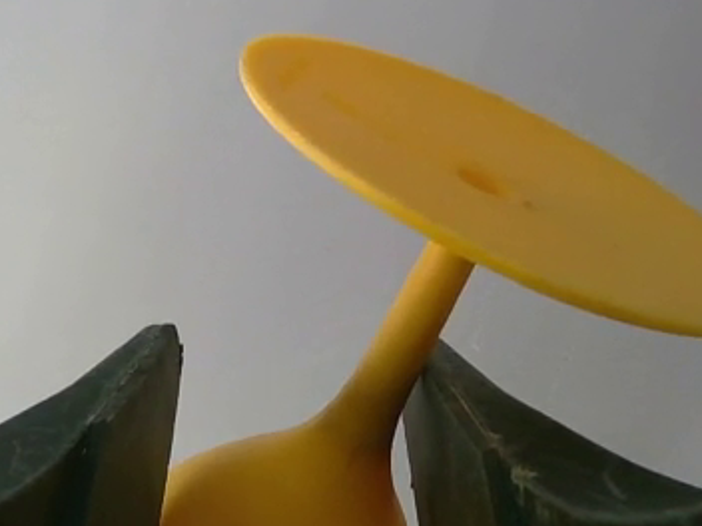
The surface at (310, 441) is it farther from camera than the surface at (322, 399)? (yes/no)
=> No
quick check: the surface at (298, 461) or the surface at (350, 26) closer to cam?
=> The surface at (298, 461)
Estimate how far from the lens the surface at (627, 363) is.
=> 0.754 metres
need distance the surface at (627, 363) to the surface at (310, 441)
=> 0.684 metres
